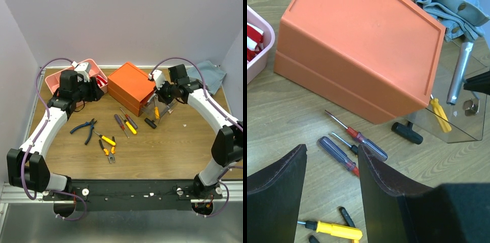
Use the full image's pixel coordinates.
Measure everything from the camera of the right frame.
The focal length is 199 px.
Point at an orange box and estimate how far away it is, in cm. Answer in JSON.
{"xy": [363, 56], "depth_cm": 26.5}
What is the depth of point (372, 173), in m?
0.090
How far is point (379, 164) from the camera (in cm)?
10.1
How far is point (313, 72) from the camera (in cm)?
31.3
